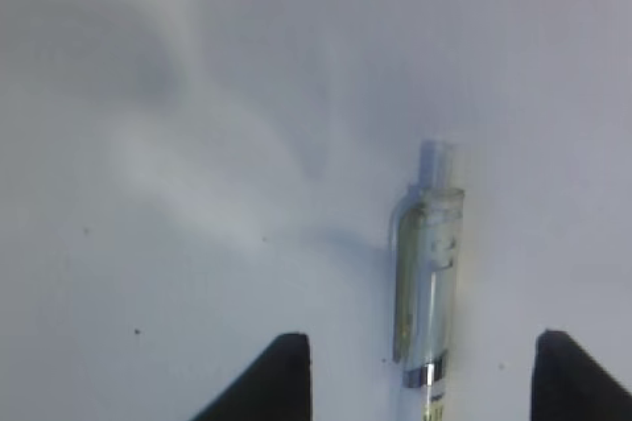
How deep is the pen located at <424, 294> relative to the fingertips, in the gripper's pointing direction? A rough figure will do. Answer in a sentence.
The forward offset of the pen located at <424, 294> from the gripper's fingertips along the gripper's pointing direction is 4 centimeters.
